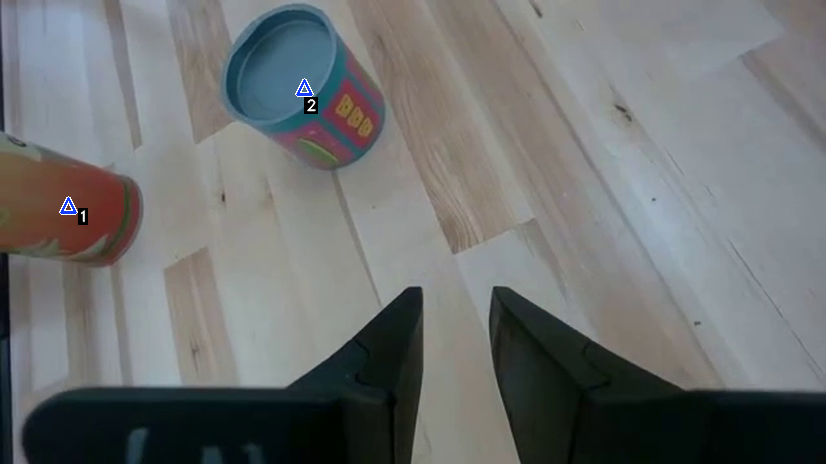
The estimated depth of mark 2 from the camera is 7.8 inches.
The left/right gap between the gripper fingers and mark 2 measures 2.6 inches to the left.
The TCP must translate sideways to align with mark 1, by 8.4 inches to the left.
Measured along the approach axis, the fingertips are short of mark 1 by 5.4 inches.
